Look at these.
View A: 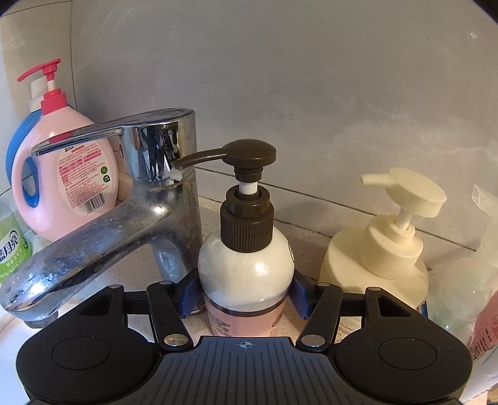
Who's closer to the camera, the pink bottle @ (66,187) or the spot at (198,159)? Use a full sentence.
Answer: Depth-wise, of the pink bottle @ (66,187) and the spot at (198,159), the nearer is the spot at (198,159).
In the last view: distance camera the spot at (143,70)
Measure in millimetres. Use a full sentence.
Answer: Relative to the camera, the spot at (143,70) sits at a depth of 204 millimeters.
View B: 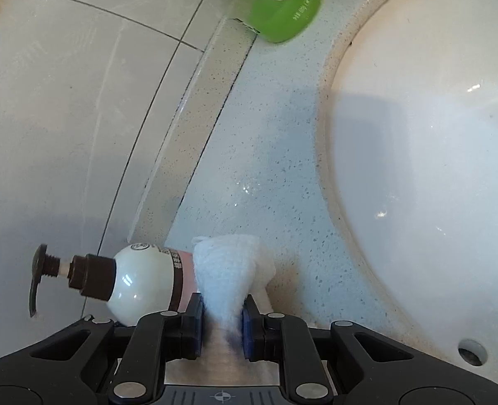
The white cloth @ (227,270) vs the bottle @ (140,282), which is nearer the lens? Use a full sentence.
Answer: Comparing the white cloth @ (227,270) with the bottle @ (140,282), the nearer to the camera is the white cloth.
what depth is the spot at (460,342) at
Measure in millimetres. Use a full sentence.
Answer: From where the picture was taken, the spot at (460,342) is about 106 millimeters away.
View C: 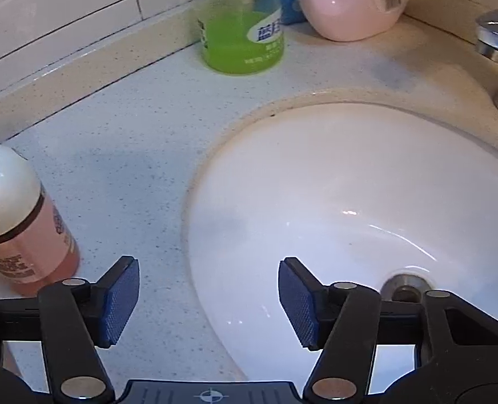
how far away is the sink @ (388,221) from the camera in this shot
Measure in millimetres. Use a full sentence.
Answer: Seen from the camera, the sink @ (388,221) lies at a depth of 445 millimeters.
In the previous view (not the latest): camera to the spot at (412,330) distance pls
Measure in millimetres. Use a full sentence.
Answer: The spot at (412,330) sits 127 millimeters from the camera.
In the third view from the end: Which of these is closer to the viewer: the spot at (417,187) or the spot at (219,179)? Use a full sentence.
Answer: Weighing the spot at (417,187) against the spot at (219,179) for camera distance, the nearer is the spot at (417,187).
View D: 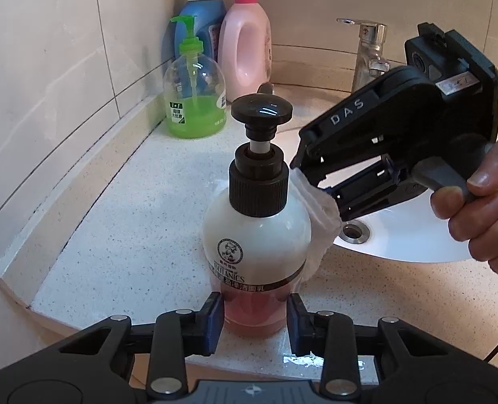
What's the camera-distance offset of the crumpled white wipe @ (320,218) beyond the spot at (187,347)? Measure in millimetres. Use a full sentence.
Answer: The offset in depth of the crumpled white wipe @ (320,218) relative to the spot at (187,347) is 84 millimeters.
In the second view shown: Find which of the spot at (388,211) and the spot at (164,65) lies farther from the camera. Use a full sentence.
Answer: Comparing the spot at (388,211) with the spot at (164,65), the object at greater depth is the spot at (164,65).
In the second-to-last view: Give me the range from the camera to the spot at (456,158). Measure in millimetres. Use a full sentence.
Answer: From where the picture was taken, the spot at (456,158) is about 370 millimeters away.
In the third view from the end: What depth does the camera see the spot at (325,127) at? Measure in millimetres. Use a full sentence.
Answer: The distance from the camera to the spot at (325,127) is 228 millimeters.
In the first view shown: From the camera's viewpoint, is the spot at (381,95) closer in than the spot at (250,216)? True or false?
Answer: false
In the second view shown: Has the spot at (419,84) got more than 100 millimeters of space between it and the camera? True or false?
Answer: true
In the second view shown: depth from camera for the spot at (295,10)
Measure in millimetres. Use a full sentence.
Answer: The distance from the camera to the spot at (295,10) is 249 millimeters.
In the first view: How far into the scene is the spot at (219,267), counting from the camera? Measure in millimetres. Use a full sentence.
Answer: The distance from the camera to the spot at (219,267) is 101 millimeters.
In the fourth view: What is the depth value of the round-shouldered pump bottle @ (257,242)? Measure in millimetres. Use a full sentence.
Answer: The estimated depth of the round-shouldered pump bottle @ (257,242) from the camera is 117 millimeters.
